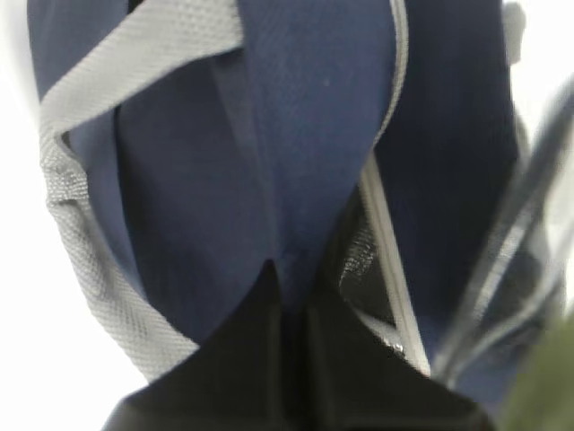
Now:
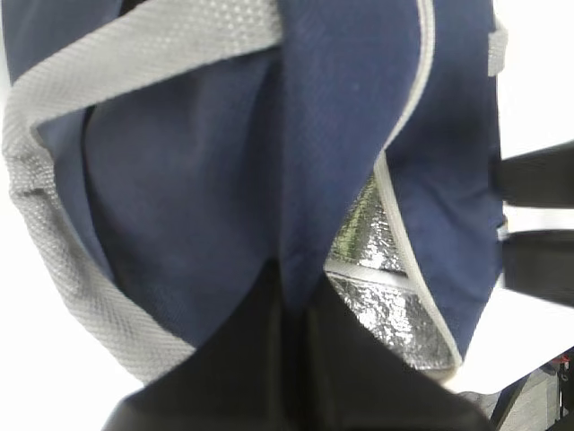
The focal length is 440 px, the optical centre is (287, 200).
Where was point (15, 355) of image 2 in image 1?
[22, 352]
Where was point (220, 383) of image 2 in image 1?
on the gripper
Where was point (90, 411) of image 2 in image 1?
[93, 410]
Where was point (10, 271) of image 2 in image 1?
[19, 270]
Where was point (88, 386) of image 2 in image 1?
[92, 385]
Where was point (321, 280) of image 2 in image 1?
on the gripper
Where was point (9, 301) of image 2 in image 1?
[18, 299]
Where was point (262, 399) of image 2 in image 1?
on the gripper
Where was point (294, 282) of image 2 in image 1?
on the gripper
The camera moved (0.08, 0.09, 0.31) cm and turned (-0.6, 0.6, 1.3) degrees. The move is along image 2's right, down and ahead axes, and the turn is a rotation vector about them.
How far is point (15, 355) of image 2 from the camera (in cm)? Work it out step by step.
Same point in image 1: (22, 352)
Lens distortion: small
Without the rotation = (22, 352) rotated by (0.6, -0.6, -1.3) degrees = (20, 354)
Disparity in x = 20 - 15 = 5 px, too small to triangulate
Estimated depth: about 24.3 cm
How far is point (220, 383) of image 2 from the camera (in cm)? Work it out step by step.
Same point in image 1: it moves with the camera, so can't triangulate
Estimated depth: about 6.2 cm
